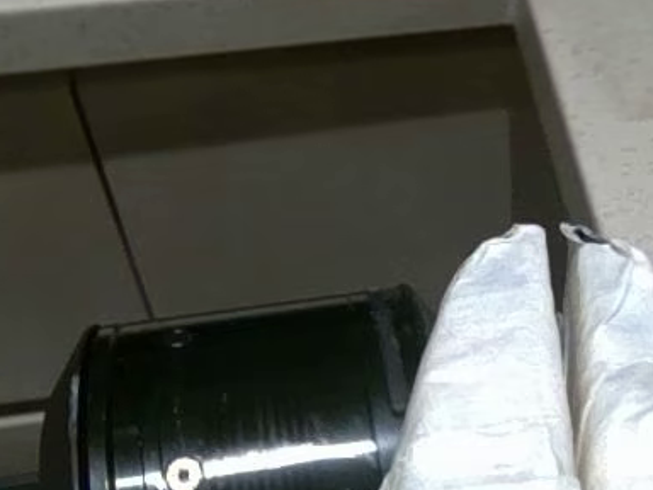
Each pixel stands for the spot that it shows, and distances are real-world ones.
point [225, 67] ↔ point [65, 36] distance: 8.2 cm
camera-to-point [210, 167] distance: 63.9 cm
dist point [327, 210] to point [478, 114]: 11.7 cm
point [606, 0] range from camera: 51.9 cm
